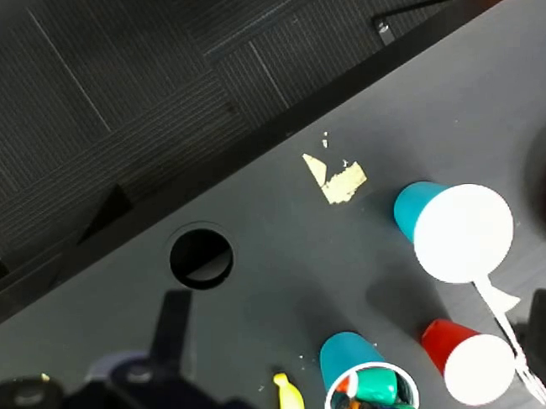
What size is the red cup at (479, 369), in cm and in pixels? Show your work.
Actual size: about 9.3 cm
Endpoints: (426, 352), (512, 380)
Size in the image = sqrt((512 - 426)^2 + (380 - 352)^2) = 90 px
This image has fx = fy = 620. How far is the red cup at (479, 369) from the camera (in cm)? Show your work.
Distance = focal length * actual size / size in the image = 620 * 9.3 / 90 = 64.1 cm
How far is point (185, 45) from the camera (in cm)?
136.8
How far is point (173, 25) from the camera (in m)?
1.355
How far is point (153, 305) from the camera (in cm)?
71.4
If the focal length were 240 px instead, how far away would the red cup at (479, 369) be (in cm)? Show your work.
Distance = focal length * actual size / size in the image = 240 * 9.3 / 90 = 24.8 cm
